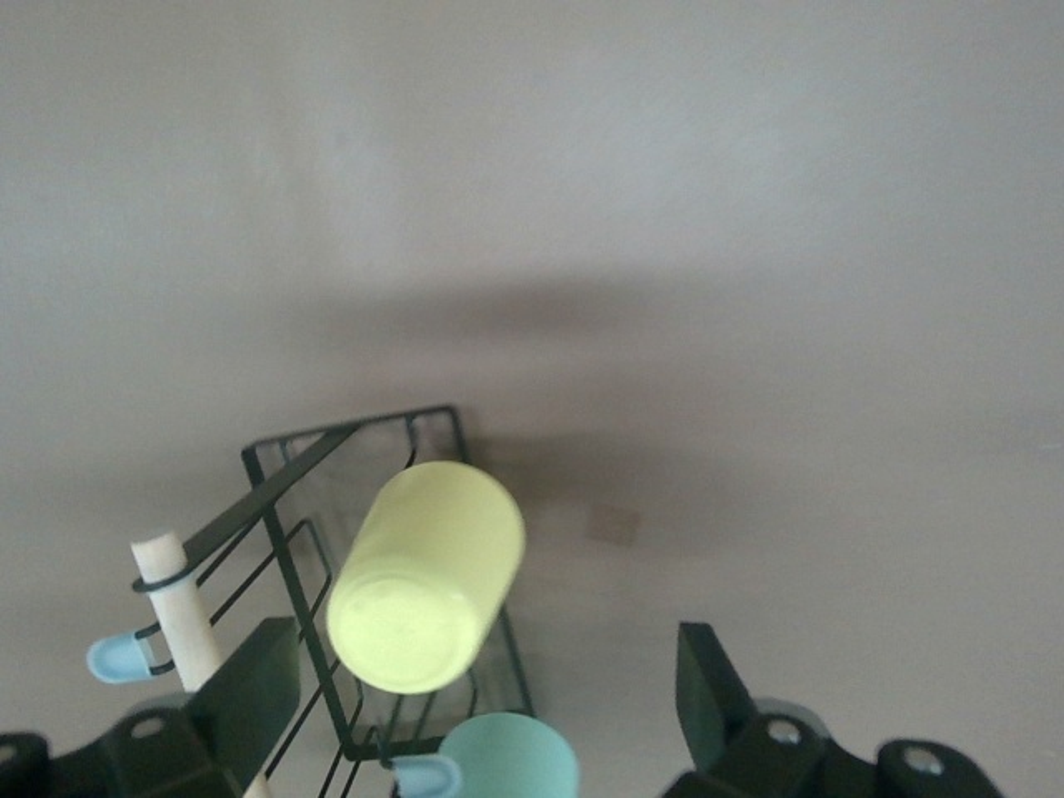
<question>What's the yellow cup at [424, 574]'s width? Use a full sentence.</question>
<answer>The real-world width of the yellow cup at [424, 574] is close to 6.2 cm.</answer>
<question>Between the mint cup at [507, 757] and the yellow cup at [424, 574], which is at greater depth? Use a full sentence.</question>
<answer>Of the mint cup at [507, 757] and the yellow cup at [424, 574], the more remote from the camera is the mint cup.</answer>
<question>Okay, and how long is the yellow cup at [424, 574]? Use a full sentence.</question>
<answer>The longest visible dimension of the yellow cup at [424, 574] is 9.7 cm.</answer>
